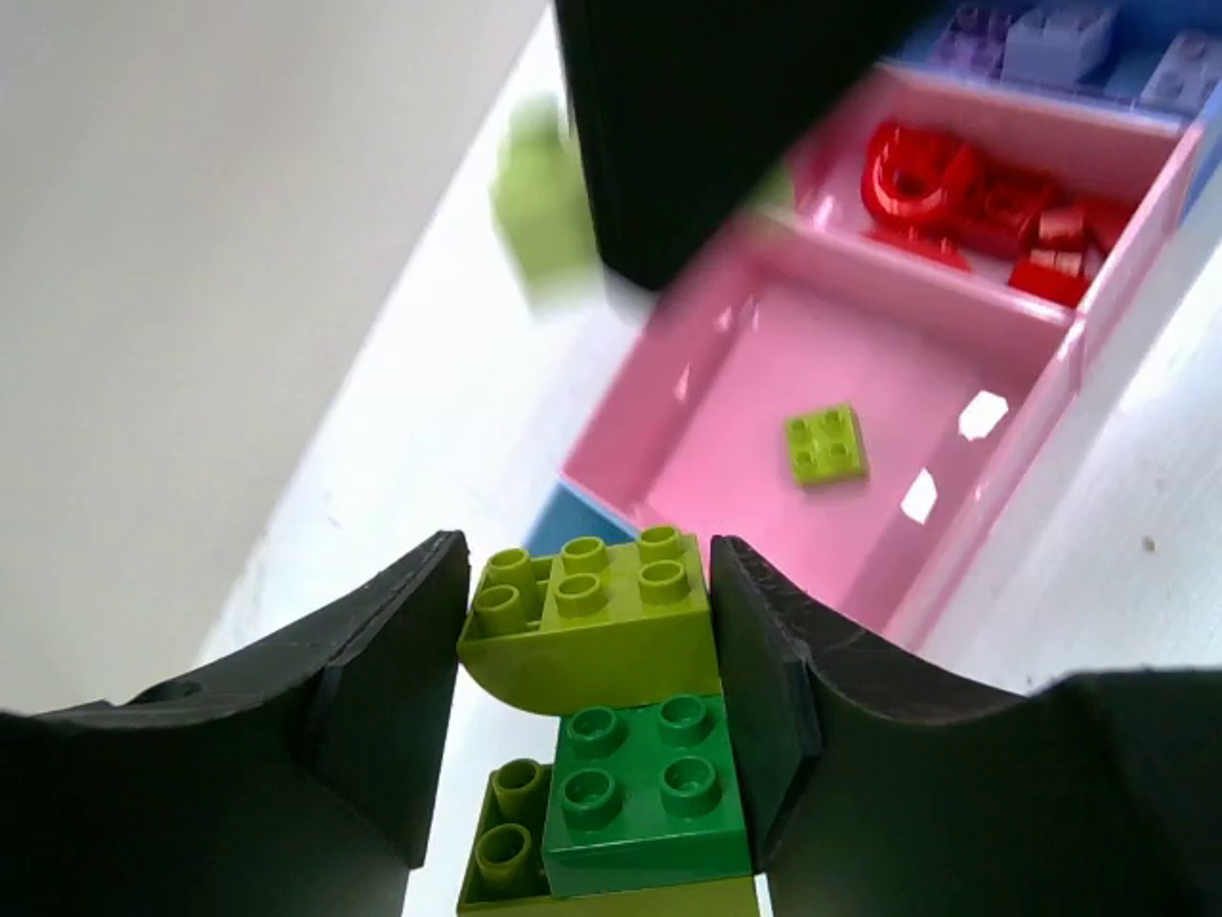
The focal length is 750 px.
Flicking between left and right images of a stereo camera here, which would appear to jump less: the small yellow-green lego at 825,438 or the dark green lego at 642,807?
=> the small yellow-green lego
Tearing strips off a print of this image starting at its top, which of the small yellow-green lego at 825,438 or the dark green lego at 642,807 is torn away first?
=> the small yellow-green lego
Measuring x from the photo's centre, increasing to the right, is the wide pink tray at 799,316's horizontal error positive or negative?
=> positive
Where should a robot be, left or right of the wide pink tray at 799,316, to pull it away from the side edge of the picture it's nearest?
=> left
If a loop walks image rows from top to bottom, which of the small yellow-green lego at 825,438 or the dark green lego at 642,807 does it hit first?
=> the small yellow-green lego
